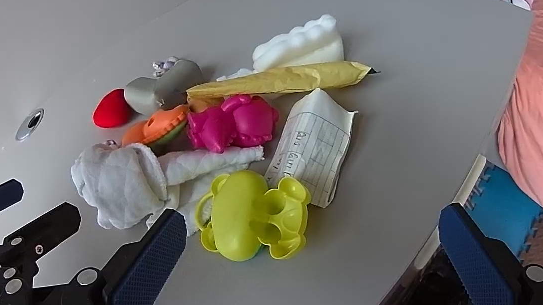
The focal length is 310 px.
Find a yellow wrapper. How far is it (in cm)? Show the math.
Pixel: (326, 74)
Edge pixels: (188, 90), (369, 71)
Apparent span = sqrt((369 - 188)^2 + (90 - 71)^2) = 182 px
Actual span ≈ 14.4 cm
Distance = focal length * actual span / apparent span = 310 * 14.4 / 182 = 24.5 cm
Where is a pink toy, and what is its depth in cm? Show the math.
Pixel: (243, 122)
Edge pixels: (228, 98), (237, 146)
Apparent span = sqrt((237 - 228)^2 + (146 - 98)^2) = 49 px
Actual span ≈ 3.4 cm
Distance = focal length * actual span / apparent span = 310 * 3.4 / 49 = 21.5 cm
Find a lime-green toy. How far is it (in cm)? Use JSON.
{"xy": [251, 216], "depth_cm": 16.2}
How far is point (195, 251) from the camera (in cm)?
17.8
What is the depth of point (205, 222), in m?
0.188
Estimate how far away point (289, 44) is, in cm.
24.5
